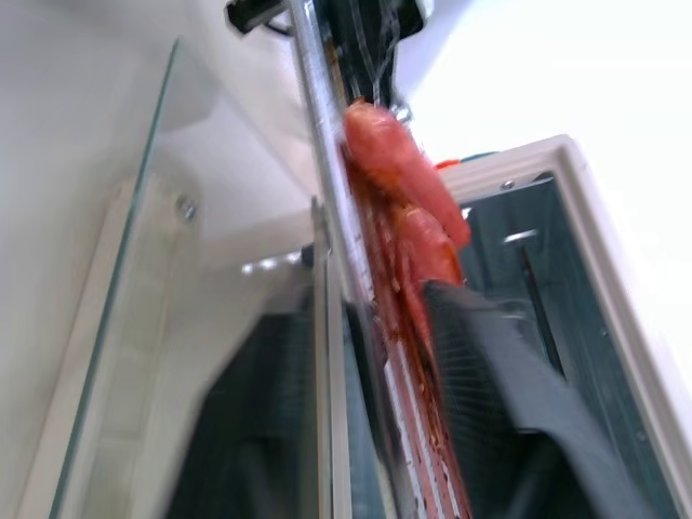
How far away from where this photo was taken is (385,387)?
0.097 meters

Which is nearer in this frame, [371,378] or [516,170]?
[371,378]

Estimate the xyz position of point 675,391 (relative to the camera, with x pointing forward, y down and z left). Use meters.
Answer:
(0.178, 0.056, -0.141)

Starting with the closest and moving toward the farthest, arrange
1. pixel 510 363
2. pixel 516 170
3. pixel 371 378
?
pixel 510 363, pixel 371 378, pixel 516 170

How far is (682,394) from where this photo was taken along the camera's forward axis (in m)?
0.176

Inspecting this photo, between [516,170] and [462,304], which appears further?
[516,170]

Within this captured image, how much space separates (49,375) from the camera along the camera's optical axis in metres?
0.136

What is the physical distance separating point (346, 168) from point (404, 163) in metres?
0.016

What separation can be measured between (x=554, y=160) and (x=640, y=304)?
0.091 meters

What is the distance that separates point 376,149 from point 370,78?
0.104ft

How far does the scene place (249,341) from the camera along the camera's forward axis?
75 mm

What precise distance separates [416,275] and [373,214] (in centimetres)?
2.2

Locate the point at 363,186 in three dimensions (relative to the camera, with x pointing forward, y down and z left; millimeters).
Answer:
(123, -21, -7)

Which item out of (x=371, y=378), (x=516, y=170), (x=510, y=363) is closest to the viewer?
(x=510, y=363)

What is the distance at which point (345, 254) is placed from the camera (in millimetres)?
112

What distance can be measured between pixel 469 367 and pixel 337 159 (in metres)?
0.071

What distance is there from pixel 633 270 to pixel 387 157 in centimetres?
15.6

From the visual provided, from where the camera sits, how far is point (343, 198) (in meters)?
0.116

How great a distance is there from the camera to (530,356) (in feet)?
0.219

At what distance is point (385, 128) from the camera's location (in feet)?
0.384

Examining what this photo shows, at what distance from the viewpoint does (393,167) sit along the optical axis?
0.388ft

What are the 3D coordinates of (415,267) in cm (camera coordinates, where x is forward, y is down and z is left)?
(11.4, 0.2, -2.0)

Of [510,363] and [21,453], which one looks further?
[21,453]
